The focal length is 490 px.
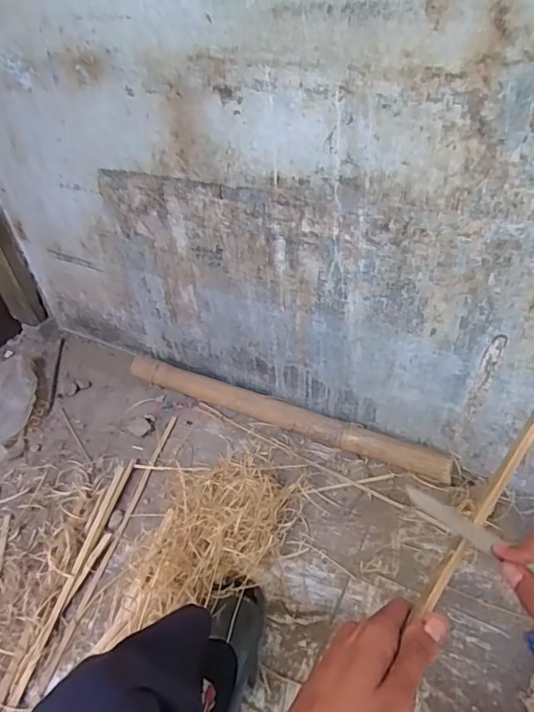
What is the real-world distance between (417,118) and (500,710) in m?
0.940

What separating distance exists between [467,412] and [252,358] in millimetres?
519

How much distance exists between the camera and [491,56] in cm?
61.1

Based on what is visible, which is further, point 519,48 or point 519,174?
point 519,174

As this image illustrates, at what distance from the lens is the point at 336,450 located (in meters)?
1.194

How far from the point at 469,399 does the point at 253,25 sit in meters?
0.763

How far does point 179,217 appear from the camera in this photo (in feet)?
3.411

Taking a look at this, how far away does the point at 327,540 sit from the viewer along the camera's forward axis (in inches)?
40.96

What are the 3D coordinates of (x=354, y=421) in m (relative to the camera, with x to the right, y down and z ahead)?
(0.214, 0.159, 1.198)

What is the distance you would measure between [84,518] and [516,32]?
1.151m

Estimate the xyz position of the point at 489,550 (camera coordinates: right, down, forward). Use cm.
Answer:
(17.2, 15.1, 38.0)

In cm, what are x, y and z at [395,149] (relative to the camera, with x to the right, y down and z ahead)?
(19.3, -31.0, 73.8)

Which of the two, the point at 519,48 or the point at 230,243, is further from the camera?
the point at 230,243

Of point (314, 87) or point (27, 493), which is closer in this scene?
point (314, 87)

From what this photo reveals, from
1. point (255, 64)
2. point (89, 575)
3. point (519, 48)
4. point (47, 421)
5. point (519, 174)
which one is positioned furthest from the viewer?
point (47, 421)

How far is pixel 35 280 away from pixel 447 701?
1.456 metres

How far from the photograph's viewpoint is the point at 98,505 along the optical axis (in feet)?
3.685

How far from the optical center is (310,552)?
1022mm

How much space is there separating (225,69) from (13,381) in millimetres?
1050

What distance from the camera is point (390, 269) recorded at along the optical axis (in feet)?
2.879

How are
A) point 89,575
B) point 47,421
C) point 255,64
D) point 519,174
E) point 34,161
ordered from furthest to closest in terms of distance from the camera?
point 47,421 → point 34,161 → point 89,575 → point 255,64 → point 519,174

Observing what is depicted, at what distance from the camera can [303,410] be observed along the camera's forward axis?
1213 mm

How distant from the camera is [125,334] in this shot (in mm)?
1481
